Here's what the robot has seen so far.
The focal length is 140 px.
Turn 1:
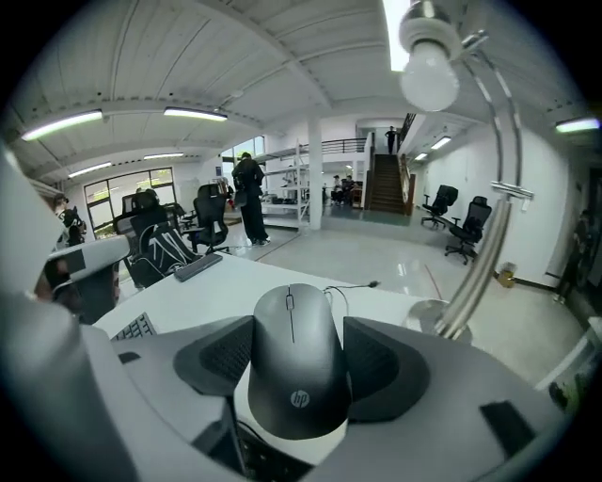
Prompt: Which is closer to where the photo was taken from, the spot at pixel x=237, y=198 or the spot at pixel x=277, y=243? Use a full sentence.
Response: Looking at the spot at pixel x=237, y=198 and the spot at pixel x=277, y=243, the camera sits closer to the spot at pixel x=237, y=198.

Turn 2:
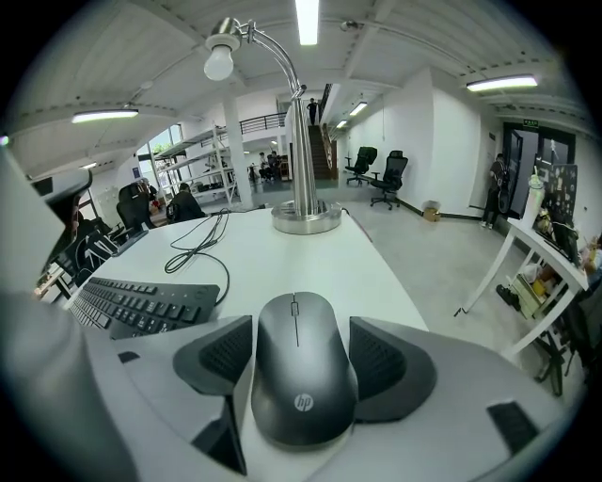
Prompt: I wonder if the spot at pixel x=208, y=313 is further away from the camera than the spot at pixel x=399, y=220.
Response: No.

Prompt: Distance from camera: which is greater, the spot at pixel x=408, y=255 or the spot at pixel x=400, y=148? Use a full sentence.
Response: Of the spot at pixel x=408, y=255 and the spot at pixel x=400, y=148, the camera is farther from the spot at pixel x=400, y=148.

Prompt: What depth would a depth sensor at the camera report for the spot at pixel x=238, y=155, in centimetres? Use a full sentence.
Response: Relative to the camera, the spot at pixel x=238, y=155 sits at a depth of 274 centimeters.

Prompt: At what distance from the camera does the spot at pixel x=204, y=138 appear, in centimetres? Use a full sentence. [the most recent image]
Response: The estimated depth of the spot at pixel x=204, y=138 from the camera is 245 centimeters.

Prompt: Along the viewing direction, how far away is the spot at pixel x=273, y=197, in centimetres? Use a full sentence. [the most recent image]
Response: The spot at pixel x=273, y=197 sits 350 centimeters from the camera.

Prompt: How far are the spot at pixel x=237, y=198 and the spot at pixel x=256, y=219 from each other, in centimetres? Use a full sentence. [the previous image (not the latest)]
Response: The 3D distance between the spot at pixel x=237, y=198 and the spot at pixel x=256, y=219 comes to 50 centimeters.

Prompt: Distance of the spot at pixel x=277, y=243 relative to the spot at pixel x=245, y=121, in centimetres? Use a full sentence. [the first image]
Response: The distance from the spot at pixel x=245, y=121 to the spot at pixel x=277, y=243 is 308 centimeters.

